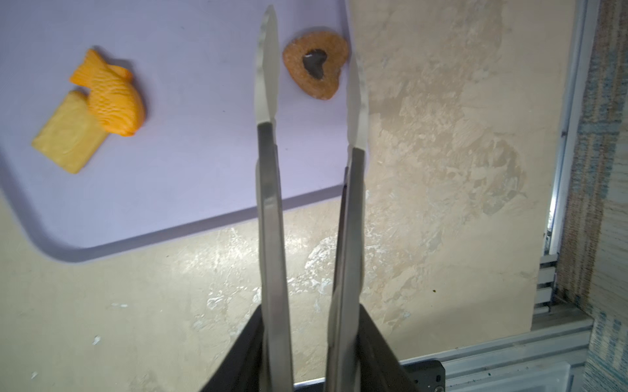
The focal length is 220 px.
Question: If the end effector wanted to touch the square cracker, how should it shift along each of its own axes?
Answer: Roughly 198 millimetres to the left, 47 millimetres up and 118 millimetres forward.

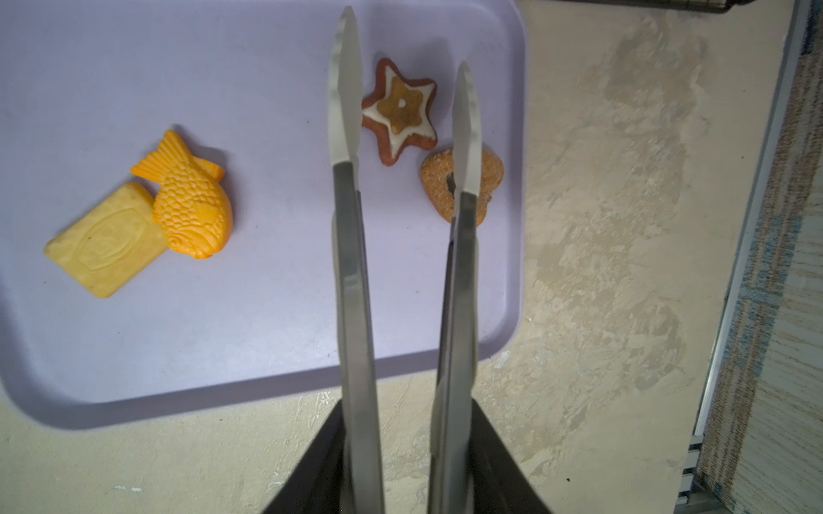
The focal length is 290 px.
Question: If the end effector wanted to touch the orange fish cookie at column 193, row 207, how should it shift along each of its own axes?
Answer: Roughly 114 millimetres to the left, 40 millimetres up and 83 millimetres forward.

